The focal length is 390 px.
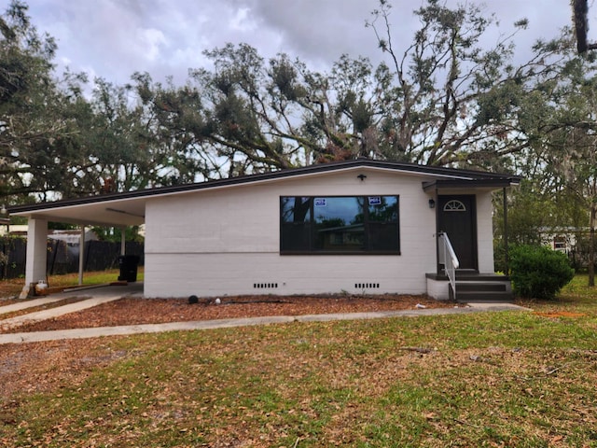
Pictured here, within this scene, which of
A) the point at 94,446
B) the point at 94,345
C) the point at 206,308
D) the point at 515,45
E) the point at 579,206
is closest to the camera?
the point at 94,446

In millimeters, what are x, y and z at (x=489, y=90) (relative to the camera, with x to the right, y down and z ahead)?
(8142, -5713, 16516)

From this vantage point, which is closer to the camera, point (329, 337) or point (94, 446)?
point (94, 446)

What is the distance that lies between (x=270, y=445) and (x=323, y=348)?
7.55 ft

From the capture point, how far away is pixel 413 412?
3.04 metres

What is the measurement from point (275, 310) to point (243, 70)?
1429 centimetres

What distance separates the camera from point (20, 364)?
184 inches

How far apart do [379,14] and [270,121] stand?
7351 mm

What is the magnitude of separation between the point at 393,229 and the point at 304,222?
85.8 inches

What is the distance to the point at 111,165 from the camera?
62.4ft

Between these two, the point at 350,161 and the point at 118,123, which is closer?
the point at 350,161

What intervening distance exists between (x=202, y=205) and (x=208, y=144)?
11.7 metres

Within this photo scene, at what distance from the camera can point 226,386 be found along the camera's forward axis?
12.2ft

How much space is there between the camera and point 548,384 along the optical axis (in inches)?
137

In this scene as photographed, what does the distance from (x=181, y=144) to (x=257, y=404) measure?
58.5 feet

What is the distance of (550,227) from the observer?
14.3 metres

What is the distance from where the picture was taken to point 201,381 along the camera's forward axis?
3.89 m

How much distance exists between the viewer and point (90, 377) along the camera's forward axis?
4.08 meters

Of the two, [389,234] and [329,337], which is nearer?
[329,337]

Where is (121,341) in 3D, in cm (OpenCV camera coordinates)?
(-255, 169, 558)

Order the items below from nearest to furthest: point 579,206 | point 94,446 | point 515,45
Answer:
point 94,446
point 579,206
point 515,45

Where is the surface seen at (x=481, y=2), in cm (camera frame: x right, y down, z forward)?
(818, -988, 1727)

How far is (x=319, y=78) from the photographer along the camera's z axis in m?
19.8
